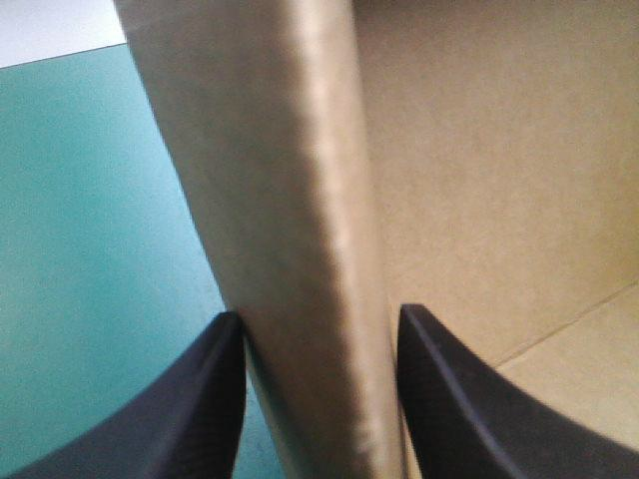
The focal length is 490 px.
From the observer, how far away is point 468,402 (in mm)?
76

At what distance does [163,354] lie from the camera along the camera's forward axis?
37.2 centimetres

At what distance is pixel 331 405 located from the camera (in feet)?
0.30

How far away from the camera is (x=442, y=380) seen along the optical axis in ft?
0.28

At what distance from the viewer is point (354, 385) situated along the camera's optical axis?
0.285ft

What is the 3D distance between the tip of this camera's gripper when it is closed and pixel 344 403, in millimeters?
31

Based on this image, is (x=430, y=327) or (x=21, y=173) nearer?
(x=430, y=327)

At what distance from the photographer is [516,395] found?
0.255ft

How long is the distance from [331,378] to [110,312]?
1.114 ft

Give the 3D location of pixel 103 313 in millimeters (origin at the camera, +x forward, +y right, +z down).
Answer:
(382, -163, 76)

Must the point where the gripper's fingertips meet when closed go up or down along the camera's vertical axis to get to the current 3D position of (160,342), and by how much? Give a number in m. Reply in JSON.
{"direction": "down", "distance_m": 0.065}

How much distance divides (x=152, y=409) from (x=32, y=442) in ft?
1.11

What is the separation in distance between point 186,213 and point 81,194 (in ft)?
0.30

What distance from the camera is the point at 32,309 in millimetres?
379

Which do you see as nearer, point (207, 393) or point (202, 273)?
point (207, 393)

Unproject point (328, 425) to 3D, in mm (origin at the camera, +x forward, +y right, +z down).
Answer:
(96, 3, 41)

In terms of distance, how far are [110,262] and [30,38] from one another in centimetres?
23.8

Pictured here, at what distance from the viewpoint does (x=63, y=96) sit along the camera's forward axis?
0.47 meters

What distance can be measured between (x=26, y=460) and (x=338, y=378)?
0.35 meters

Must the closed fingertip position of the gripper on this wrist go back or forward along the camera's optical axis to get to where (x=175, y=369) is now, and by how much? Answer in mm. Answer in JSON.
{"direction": "back", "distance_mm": 31}

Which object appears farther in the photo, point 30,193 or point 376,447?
point 30,193

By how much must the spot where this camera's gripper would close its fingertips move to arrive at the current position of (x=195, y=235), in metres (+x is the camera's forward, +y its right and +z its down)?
(0.297, -0.103, -0.014)

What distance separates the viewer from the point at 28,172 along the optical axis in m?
0.43

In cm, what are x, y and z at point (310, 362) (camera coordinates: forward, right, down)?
(9.2, -0.1, 2.8)

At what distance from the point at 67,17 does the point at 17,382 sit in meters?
0.34
